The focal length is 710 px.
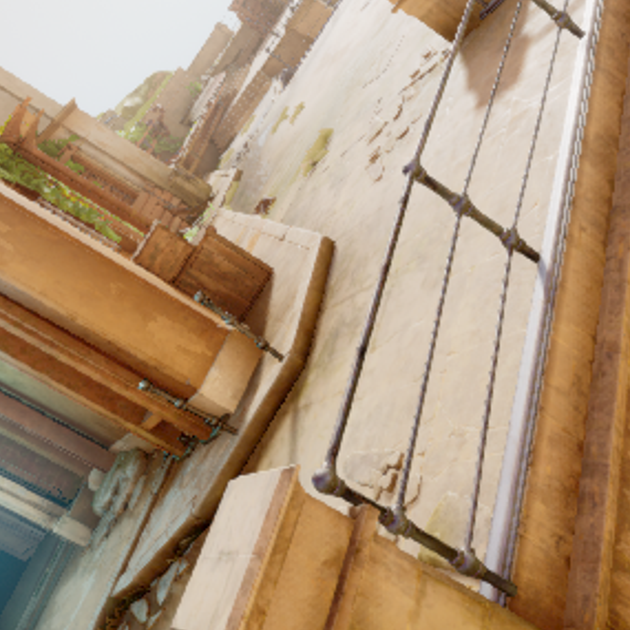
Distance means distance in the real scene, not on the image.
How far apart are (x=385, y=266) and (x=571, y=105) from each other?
7.19 feet

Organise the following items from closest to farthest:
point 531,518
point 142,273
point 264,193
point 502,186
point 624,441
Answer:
point 531,518
point 624,441
point 502,186
point 142,273
point 264,193

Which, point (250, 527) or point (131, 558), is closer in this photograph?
point (250, 527)

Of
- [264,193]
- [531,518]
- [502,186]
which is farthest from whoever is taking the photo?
[264,193]

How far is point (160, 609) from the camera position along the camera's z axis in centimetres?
662

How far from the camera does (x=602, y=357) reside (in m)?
3.87

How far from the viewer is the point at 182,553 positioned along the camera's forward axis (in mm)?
6768

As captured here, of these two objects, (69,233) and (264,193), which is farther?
(264,193)

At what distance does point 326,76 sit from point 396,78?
5.37 meters

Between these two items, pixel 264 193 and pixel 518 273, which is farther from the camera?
pixel 264 193

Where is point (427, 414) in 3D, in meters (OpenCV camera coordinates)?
(0.66, 0.55, 4.45)

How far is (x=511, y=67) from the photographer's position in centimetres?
601

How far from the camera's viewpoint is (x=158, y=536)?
7.20 meters

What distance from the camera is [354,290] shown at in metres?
6.50

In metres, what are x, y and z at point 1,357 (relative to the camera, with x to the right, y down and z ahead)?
(-3.19, 0.39, 7.11)

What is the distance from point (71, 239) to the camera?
6722 millimetres

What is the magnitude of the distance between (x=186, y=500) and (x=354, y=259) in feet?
9.14

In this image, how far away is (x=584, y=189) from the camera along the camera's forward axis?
4.32 meters

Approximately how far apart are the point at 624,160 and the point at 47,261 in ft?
16.3

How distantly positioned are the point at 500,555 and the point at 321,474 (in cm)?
98

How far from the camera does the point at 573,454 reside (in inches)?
143

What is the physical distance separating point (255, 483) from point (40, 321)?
452 cm

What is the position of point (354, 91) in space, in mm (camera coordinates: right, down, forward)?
(628, -3610, 10969)
